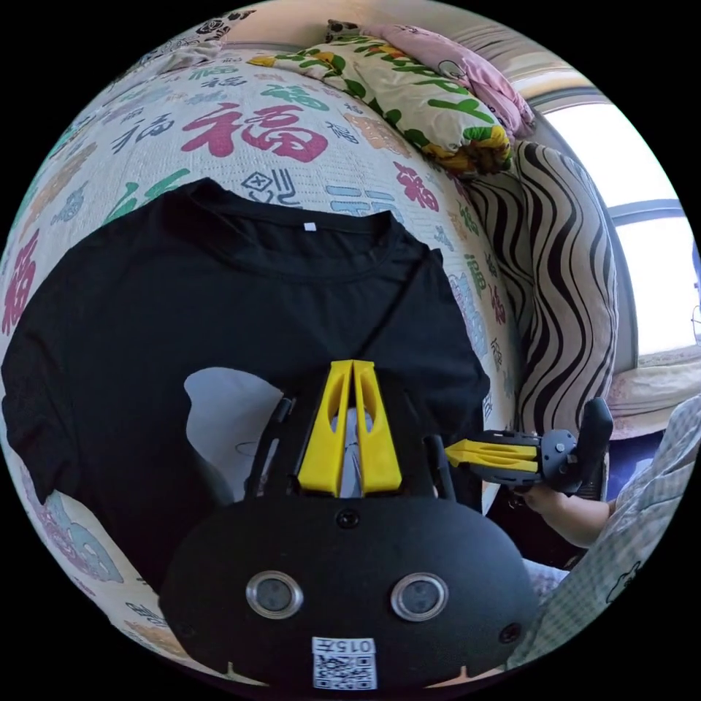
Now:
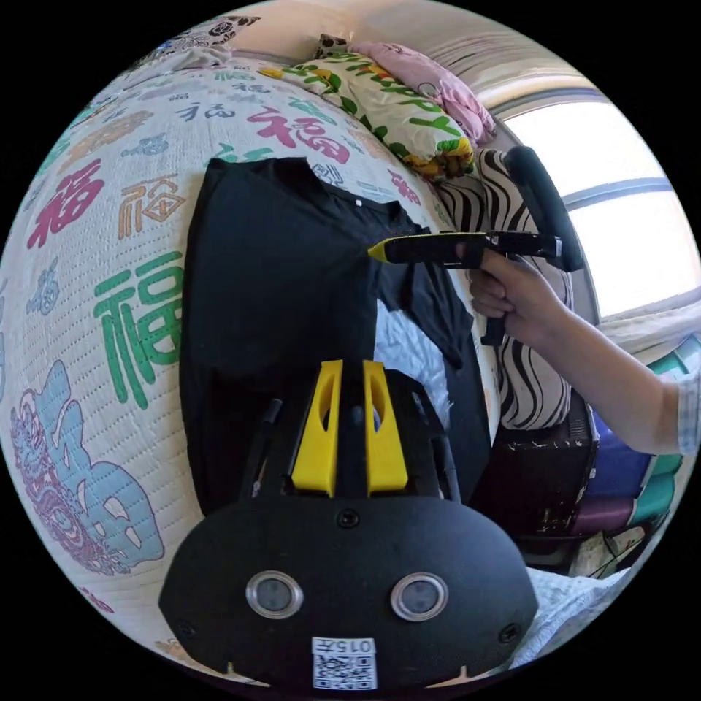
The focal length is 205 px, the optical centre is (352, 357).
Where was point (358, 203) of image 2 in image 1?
[309, 226]
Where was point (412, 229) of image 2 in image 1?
[412, 251]
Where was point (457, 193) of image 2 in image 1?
[491, 195]
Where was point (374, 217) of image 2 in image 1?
[343, 243]
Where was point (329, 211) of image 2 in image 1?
[240, 260]
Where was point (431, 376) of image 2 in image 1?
hidden
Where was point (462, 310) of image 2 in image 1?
[472, 373]
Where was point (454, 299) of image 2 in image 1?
[462, 359]
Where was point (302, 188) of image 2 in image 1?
[199, 231]
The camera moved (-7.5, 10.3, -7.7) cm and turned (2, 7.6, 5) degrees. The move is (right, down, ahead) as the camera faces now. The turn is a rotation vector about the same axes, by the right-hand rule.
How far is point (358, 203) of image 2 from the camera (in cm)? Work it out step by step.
In image 1: (309, 226)
Lens distortion: too large to triangulate
Estimated depth ≈ 23.0 cm
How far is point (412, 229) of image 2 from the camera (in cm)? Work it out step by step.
In image 1: (412, 251)
Lens distortion: too large to triangulate
Estimated depth ≈ 31.3 cm
